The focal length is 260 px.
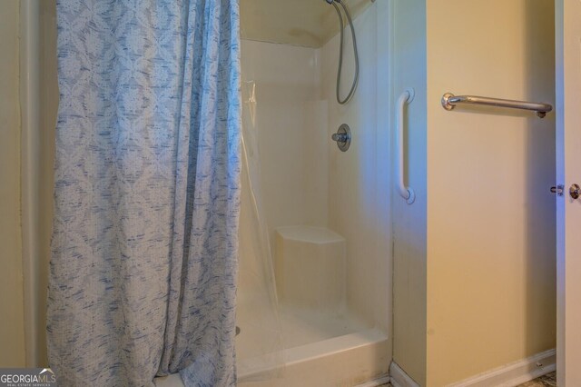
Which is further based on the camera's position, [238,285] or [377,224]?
[377,224]

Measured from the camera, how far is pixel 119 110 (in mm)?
765

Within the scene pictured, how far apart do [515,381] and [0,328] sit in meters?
1.75

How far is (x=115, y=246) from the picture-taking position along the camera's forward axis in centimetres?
80

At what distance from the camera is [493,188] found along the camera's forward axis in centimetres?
104

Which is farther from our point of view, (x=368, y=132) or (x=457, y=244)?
(x=368, y=132)

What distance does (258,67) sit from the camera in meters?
1.58

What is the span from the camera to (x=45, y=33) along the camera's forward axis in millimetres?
759

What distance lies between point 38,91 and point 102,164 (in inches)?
9.8

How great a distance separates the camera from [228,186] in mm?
841

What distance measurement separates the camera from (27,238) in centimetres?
69

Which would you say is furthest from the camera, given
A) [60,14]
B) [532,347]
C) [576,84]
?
[532,347]

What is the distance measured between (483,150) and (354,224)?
0.64 m

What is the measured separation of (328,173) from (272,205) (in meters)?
0.42

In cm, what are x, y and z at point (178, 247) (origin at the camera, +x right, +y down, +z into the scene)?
(-36, 17, 83)

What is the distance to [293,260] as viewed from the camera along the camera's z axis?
149 centimetres

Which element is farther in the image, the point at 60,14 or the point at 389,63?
the point at 389,63

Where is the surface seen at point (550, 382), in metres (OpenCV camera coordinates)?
(1.09, 0.79, 1.08)

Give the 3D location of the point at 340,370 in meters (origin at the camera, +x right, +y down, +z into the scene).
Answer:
(0.19, 0.68, 1.00)

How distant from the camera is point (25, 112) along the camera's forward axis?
0.67m

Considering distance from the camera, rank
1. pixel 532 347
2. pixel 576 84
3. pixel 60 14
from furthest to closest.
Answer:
pixel 532 347, pixel 576 84, pixel 60 14

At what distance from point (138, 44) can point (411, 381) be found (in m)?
1.49

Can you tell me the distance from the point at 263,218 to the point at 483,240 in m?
0.87
